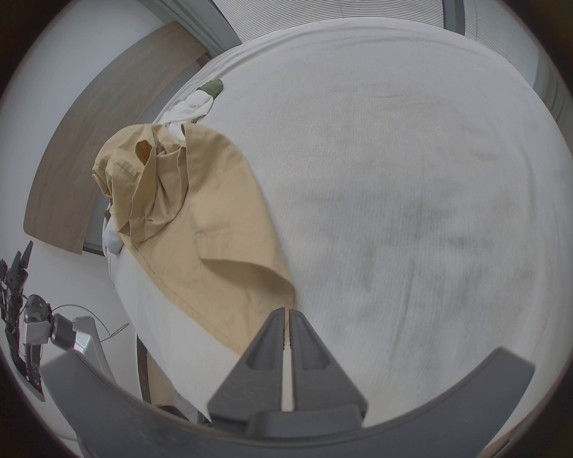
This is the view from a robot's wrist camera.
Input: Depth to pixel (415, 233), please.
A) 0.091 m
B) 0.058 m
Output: A
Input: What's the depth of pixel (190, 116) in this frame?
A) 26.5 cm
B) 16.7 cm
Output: A
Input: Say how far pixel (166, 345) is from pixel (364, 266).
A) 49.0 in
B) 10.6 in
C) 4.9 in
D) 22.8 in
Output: B
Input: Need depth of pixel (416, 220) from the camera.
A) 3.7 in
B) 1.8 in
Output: A
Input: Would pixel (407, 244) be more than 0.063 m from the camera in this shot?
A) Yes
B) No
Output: A
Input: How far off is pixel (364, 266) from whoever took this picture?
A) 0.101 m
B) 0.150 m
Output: A
